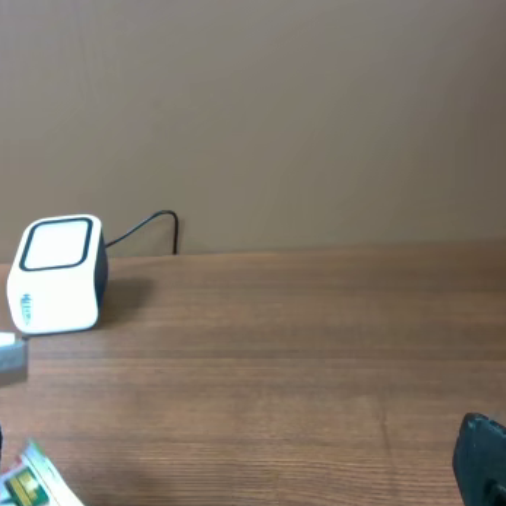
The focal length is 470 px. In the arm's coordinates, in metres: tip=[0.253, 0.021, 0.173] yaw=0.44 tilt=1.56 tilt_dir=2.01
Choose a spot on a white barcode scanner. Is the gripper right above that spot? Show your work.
White barcode scanner: at (59, 276)
Going straight down, the gripper lands: below the picture
Offset right in the picture ≈ -0.181 m
Offset up in the picture ≈ 0.350 m
Picture right, in the arm's axes = (cos(yaw), sin(yaw)) = (cos(0.44), sin(0.44)) = (0.905, 0.426)
Picture up, in the arm's axes = (-sin(yaw), cos(yaw)) = (-0.426, 0.905)
Move = offset right × picture right + offset up × picture up = -0.181 × (0.905, 0.426) + 0.350 × (-0.426, 0.905) = (-0.313, 0.240) m
New position = tip + move = (0.253, 0.021) + (-0.313, 0.240) = (-0.060, 0.261) m
Distance to move = √((-0.313)² + 0.240²) = 0.394 m
Lined up (within 0.02 m)? 0.394 ≥ 0.02, so no
